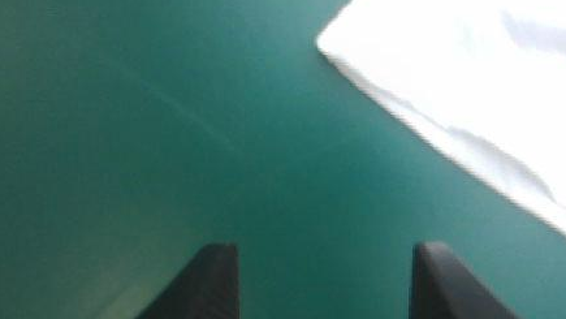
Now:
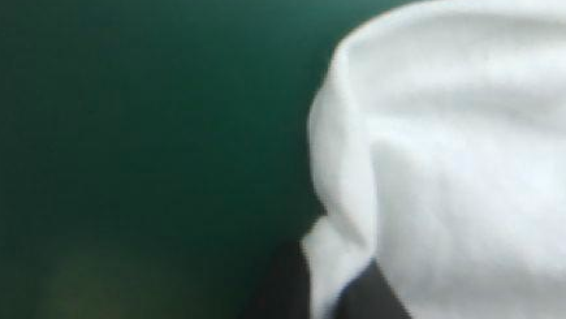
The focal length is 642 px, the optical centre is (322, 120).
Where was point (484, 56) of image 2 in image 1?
out of view
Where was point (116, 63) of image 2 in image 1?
out of view
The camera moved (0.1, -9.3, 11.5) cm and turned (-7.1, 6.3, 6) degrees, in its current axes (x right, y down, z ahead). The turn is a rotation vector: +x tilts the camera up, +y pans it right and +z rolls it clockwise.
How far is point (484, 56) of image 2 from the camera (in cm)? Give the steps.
Same point in image 1: out of view, so can't triangulate
Estimated depth ≈ 11.4 cm
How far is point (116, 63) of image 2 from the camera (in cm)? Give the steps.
Same point in image 1: out of view, so can't triangulate
Estimated depth ≈ 11.4 cm
